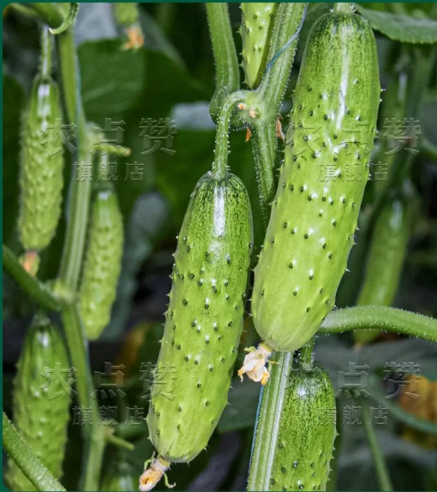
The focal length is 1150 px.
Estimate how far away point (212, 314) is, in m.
0.441
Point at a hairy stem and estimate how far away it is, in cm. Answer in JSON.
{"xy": [268, 424], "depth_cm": 44.9}
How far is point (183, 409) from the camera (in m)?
0.443
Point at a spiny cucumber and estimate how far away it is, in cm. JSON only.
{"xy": [317, 184], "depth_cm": 43.6}
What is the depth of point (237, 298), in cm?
44.3
